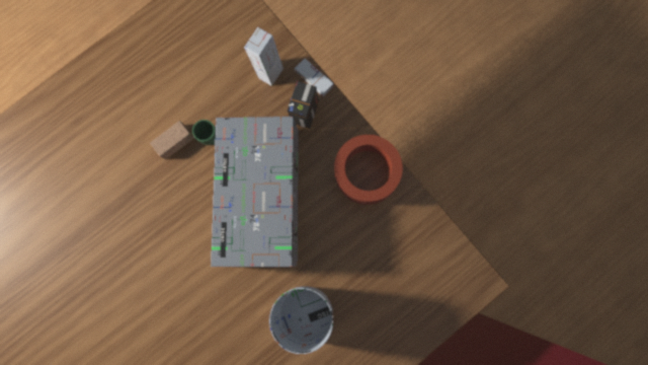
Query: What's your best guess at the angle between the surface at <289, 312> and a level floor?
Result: About 0 deg.
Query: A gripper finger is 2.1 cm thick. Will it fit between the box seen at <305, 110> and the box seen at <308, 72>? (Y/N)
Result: N.
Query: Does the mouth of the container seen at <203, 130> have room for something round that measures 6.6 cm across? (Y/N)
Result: N.
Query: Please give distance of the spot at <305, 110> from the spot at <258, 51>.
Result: About 11.4 cm.
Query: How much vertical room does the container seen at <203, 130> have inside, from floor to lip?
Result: About 3.6 cm.
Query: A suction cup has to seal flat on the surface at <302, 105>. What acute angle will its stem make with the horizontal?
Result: About 89 deg.
